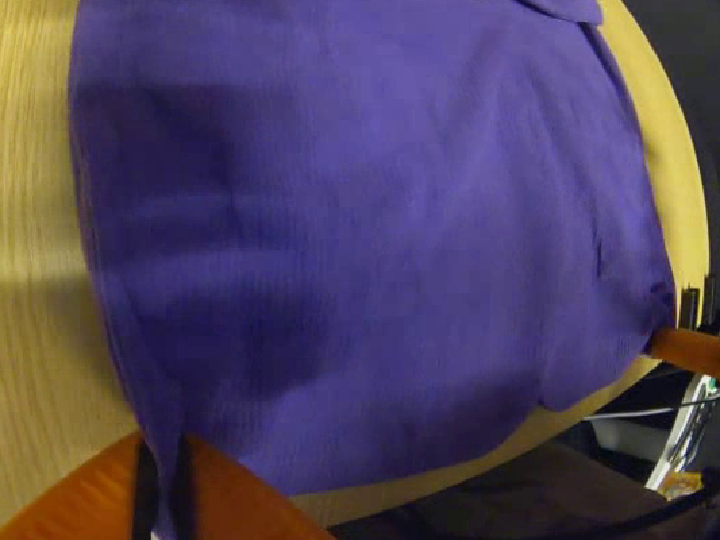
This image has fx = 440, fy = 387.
> Tell me how far into the scene the spot at pixel x=482, y=338 sits, measured from the camera.
19.2 centimetres
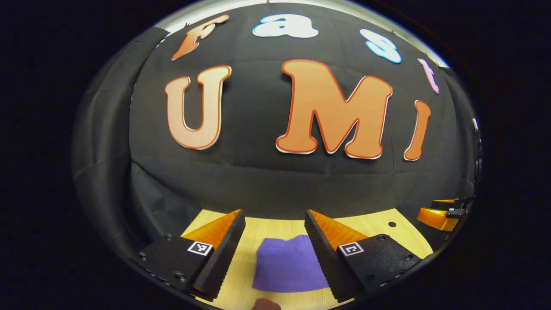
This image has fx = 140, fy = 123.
> Tell me how far into the scene the spot at pixel x=378, y=202 sits, measured from the camera.
50.8 centimetres
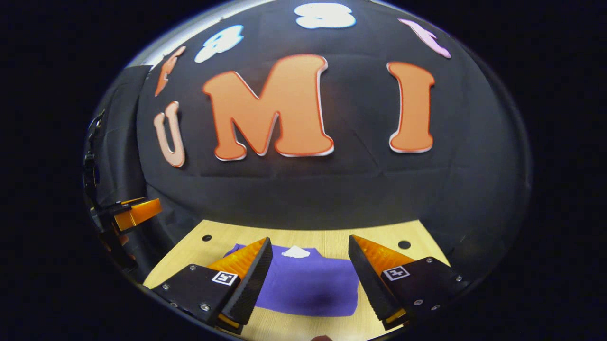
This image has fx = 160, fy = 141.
> Tell me how far into the scene the white tag @ x=296, y=252 sits, measured from the camera.
47.3 centimetres
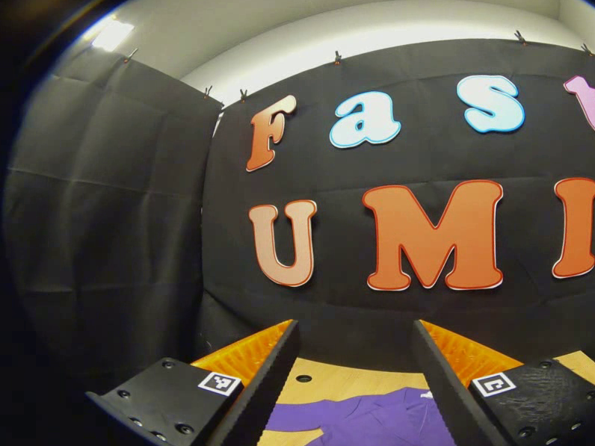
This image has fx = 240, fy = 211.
> Tell me how far into the scene the spot at pixel x=336, y=210 sits, measured from the camera.
75.5 centimetres
